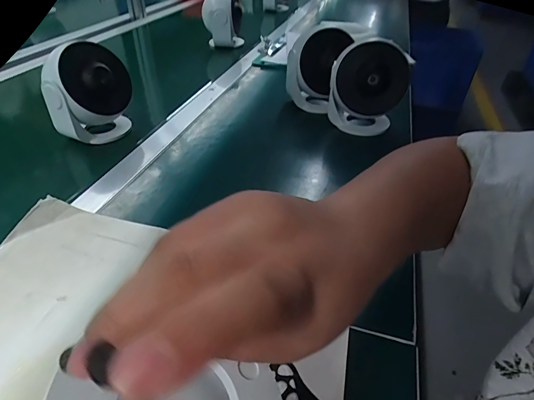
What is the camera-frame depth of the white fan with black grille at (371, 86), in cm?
58.1
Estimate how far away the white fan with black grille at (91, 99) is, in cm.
54.0
